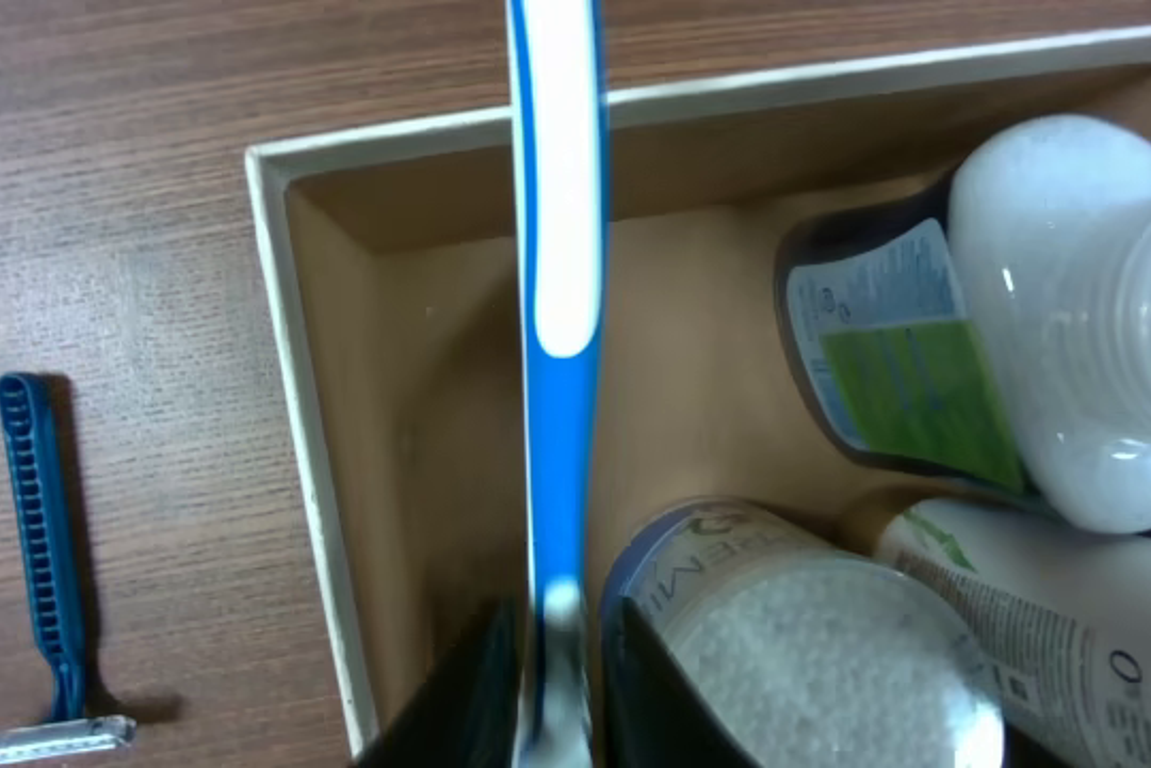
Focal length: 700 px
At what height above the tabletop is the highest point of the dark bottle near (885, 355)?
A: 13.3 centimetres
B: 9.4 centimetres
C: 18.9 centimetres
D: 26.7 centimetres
B: 9.4 centimetres
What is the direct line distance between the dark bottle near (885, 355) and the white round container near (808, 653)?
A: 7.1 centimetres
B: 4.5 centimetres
A: 7.1 centimetres
